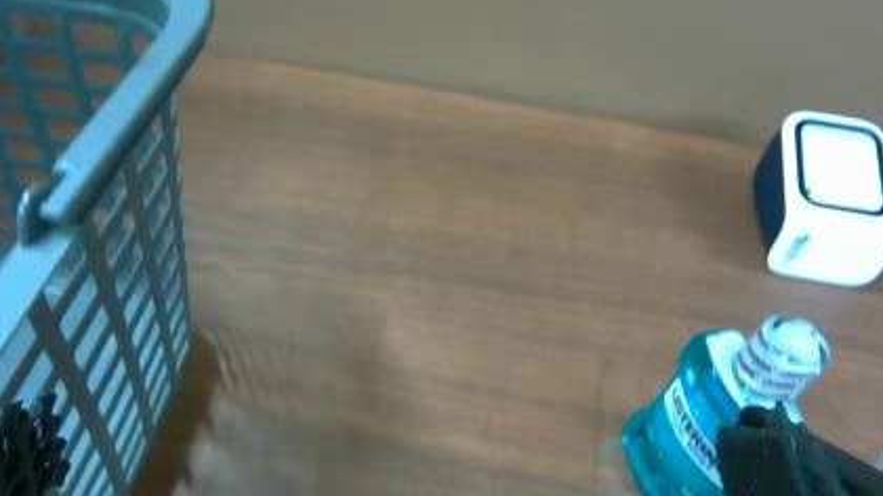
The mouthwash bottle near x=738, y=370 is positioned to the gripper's right.
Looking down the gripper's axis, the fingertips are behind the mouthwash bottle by 20 centimetres.
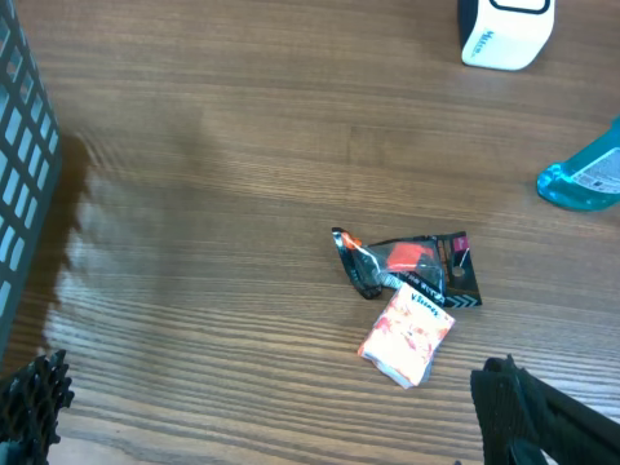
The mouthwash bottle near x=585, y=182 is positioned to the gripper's right.
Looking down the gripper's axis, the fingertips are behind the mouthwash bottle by 31 centimetres.
